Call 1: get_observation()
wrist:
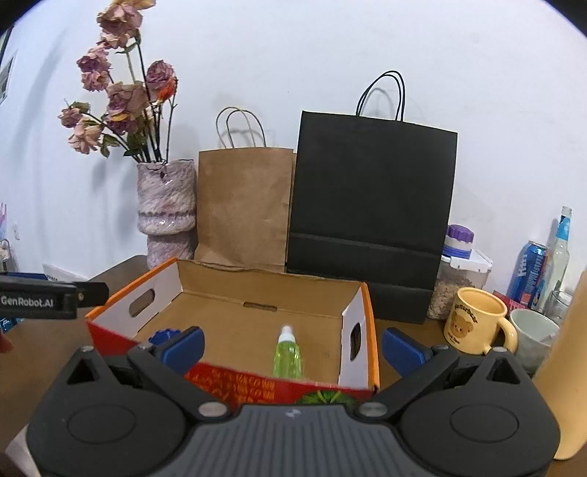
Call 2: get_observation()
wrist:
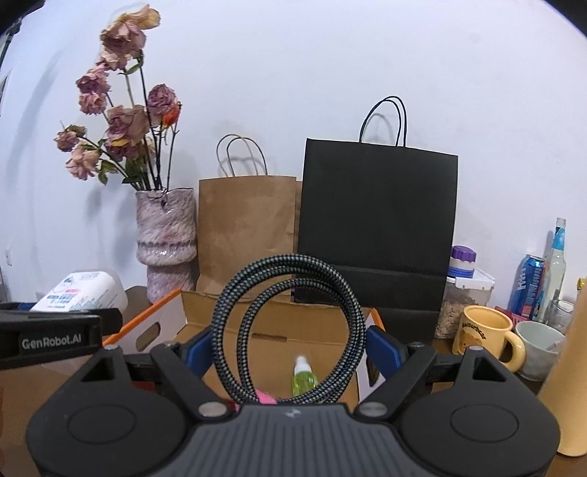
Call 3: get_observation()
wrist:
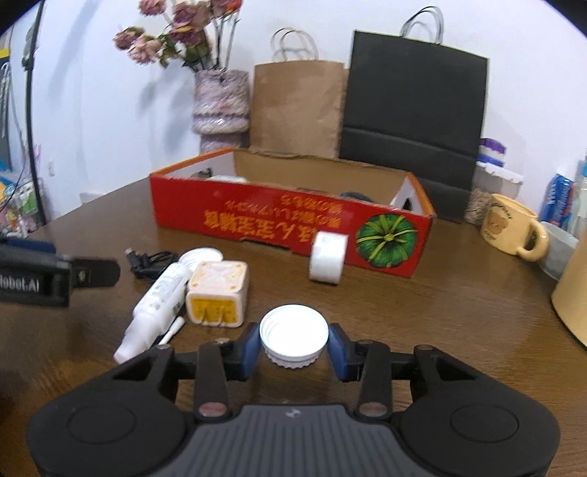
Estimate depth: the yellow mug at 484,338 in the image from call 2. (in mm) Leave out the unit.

336

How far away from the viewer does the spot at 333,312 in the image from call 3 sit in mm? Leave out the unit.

219

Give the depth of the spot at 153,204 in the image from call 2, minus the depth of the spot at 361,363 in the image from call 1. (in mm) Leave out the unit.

190

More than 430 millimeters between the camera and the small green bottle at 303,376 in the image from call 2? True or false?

False

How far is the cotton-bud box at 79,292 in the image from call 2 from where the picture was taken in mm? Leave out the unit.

149

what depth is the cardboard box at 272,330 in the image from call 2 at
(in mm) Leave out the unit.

445

